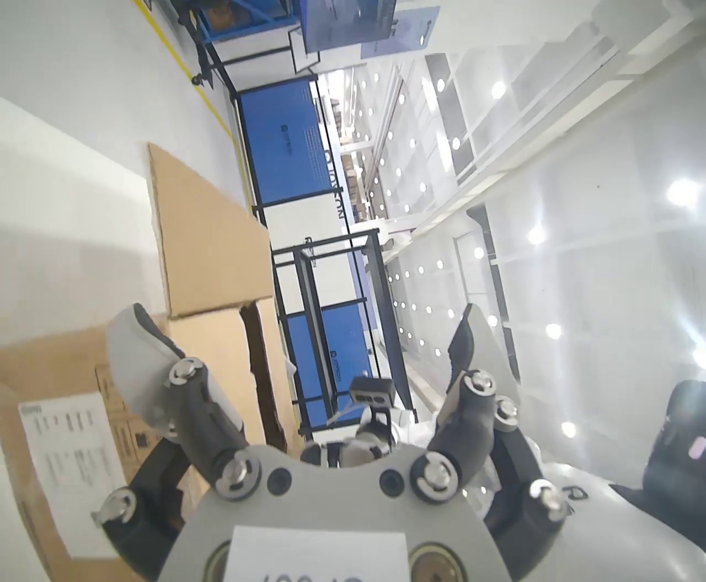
### What distance is the white label at x=71, y=441 from the camera at? Reply in plain English.
Roughly 178 mm from the viewpoint.

### Please determine how far apart the point at x=190, y=180 and the white label at x=71, y=441 are. Reply in plain English.
approx 218 mm

### Which has the lower depth value, the point at x=357, y=18 or the point at x=133, y=336? Reply in plain English.
I'd say the point at x=133, y=336.

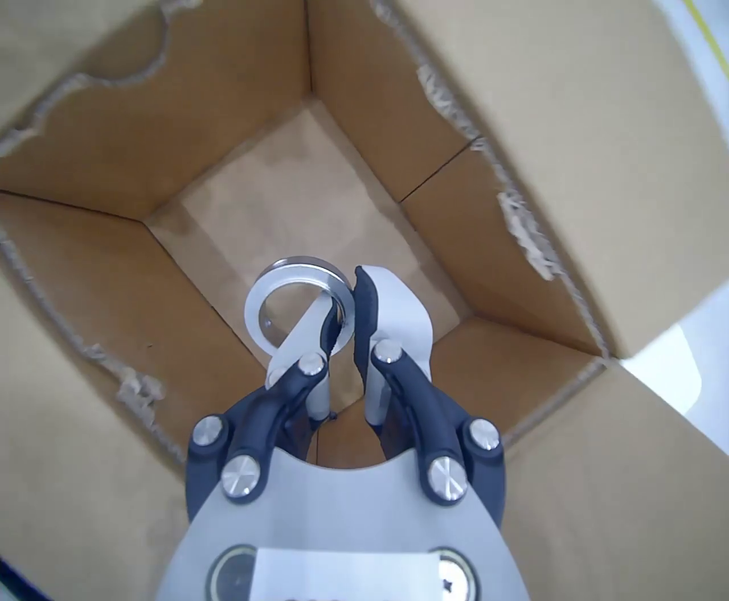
### What distance is the bare-looking box at x=513, y=199 from the camera at? Reply in plain English.
Roughly 139 mm from the viewpoint.

### Please determine how far apart the point at x=362, y=217 and the bare-looking box at x=513, y=199 are. Reply in plain English.
approx 161 mm

### Which has the lower depth value, the point at x=304, y=102 or the point at x=172, y=18? Reply in plain English.
I'd say the point at x=172, y=18.

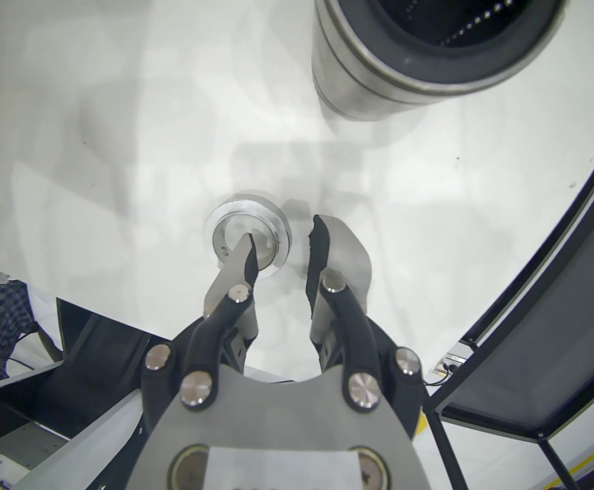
### What distance is the point at x=477, y=244 from the camera at? Reply in plain English.
Roughly 120 mm from the viewpoint.

### Please determine how far apart the point at x=435, y=225 and the metal cylinder at x=418, y=56 are. Reply in plain English.
approx 102 mm

### Which has the lower depth value, the metal cylinder at x=418, y=56 or the point at x=435, y=225? Reply in plain English.
I'd say the metal cylinder at x=418, y=56.

